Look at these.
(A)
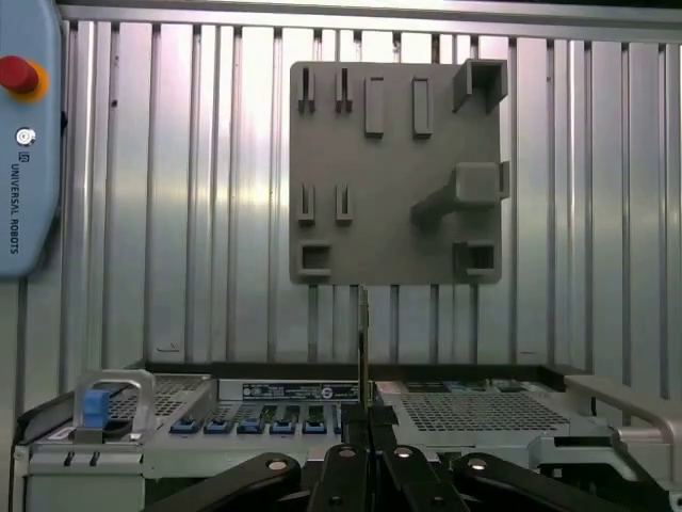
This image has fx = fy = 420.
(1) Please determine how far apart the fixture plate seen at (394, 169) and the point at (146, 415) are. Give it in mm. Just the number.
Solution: 295
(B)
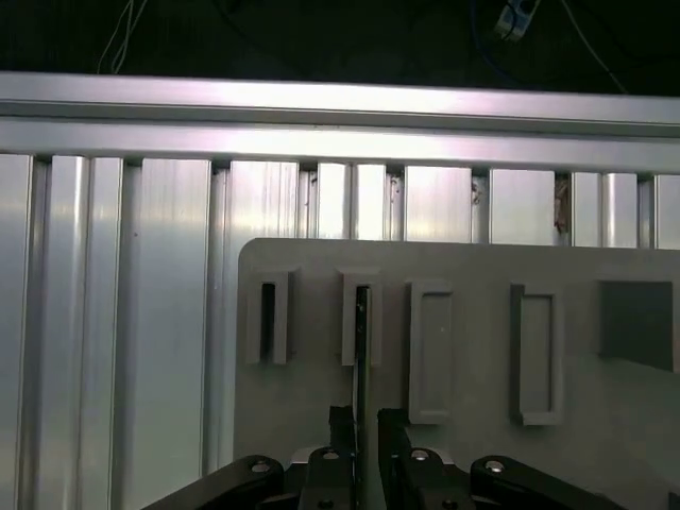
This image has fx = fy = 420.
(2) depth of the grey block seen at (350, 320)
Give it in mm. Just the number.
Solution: 165
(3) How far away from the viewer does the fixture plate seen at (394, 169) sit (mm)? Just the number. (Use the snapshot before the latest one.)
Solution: 411
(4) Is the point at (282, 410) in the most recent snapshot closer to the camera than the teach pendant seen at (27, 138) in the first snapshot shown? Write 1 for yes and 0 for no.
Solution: 1
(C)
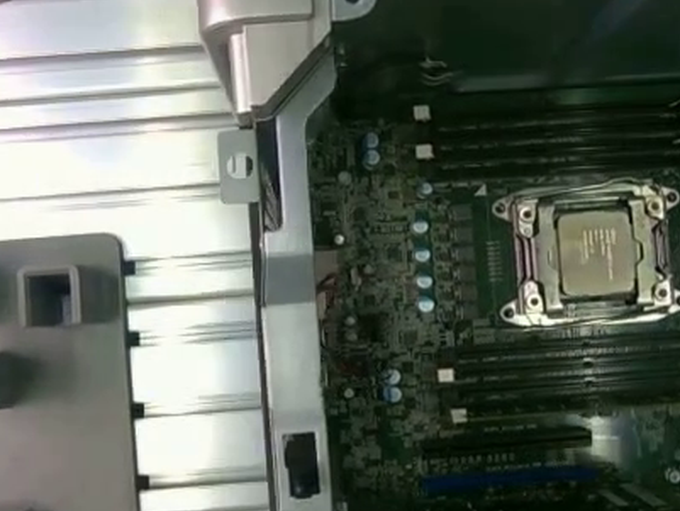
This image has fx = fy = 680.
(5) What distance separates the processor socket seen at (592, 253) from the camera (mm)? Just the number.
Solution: 356
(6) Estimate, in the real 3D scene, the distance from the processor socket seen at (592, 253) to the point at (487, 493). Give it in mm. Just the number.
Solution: 136
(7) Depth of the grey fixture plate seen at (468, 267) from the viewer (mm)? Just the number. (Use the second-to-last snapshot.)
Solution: 184
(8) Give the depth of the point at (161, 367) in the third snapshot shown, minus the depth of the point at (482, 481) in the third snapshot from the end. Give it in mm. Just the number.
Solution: 266
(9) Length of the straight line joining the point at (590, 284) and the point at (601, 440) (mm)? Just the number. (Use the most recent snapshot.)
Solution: 84
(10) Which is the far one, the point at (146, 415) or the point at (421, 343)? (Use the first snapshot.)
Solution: point at (421, 343)
